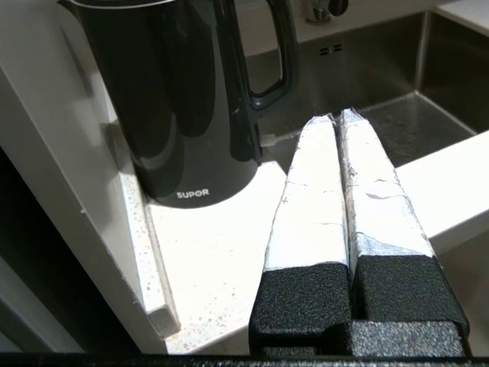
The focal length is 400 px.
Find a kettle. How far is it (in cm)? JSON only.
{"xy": [151, 6], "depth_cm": 29.8}
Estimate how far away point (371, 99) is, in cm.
92.6
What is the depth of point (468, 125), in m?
0.859
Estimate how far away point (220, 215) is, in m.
0.422
